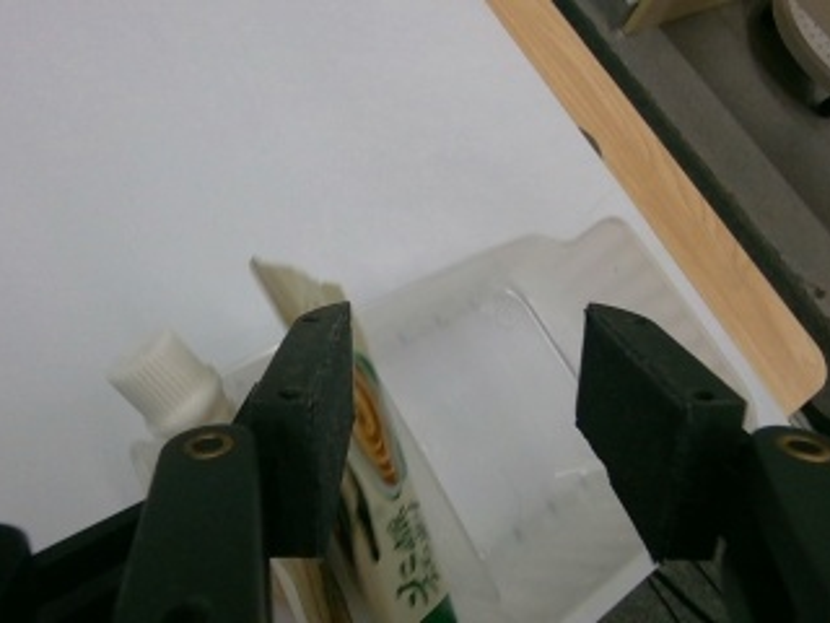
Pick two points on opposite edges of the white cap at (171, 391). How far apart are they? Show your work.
Actual span ≈ 1.7 cm
Edge pixels: (144, 416), (204, 363)
Span in pixels = √((204 - 144)² + (416 - 363)²) = 80 px
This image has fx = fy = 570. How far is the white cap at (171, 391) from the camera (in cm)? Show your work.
Distance from the camera = focal length · actual span / span in pixels = 570 · 1.7 / 80 = 12.1 cm
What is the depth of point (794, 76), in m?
1.587
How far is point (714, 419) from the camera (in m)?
0.069
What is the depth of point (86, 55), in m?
0.333
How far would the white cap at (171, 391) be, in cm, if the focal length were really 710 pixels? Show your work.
Distance from the camera = focal length · actual span / span in pixels = 710 · 1.7 / 80 = 15.1 cm
